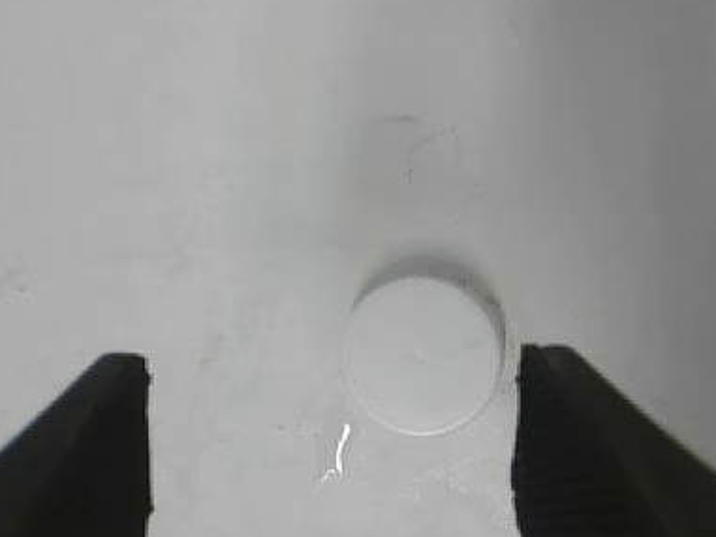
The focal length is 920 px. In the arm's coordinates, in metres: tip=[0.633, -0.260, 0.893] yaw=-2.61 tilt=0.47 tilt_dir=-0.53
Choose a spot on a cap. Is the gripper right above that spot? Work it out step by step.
Cap: pixel (427, 353)
Where the gripper would land: (430, 321)
Offset right in the picture ≈ -0.001 m
Offset up in the picture ≈ -0.008 m
Picture right, in the arm's axes = (cos(yaw), sin(yaw)) = (cos(-2.61), sin(-2.61)) = (-0.862, -0.507)
Picture up, in the arm's axes = (-sin(yaw), cos(yaw)) = (0.507, -0.862)
Move = offset right * picture right + offset up * picture up = -0.001 * (-0.862, -0.507) + (-0.008) * (0.507, -0.862) = (-0.003, 0.007) m
Goal = tip + move = (0.633, -0.260) + (-0.003, 0.007) = (0.630, -0.253) m
Length of the move = sqrt((-0.003)^2 + 0.007^2) = 0.008 m
Lined up (within 0.02 m)? 0.008 < 0.02, so yes
